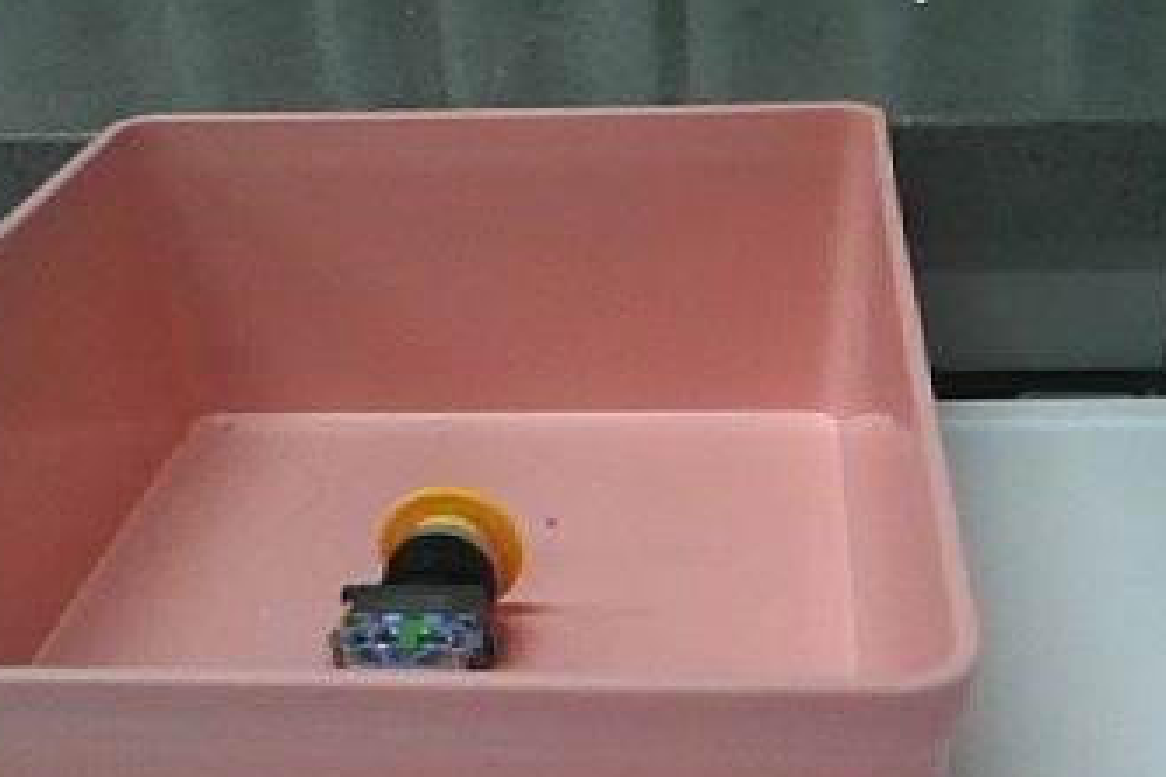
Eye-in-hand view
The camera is 10 inches above the table.
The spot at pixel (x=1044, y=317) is 1 inch above the table.
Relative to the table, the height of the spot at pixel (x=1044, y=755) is 0 inches.
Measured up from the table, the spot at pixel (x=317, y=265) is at 2 inches.
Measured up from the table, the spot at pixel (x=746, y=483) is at 0 inches.
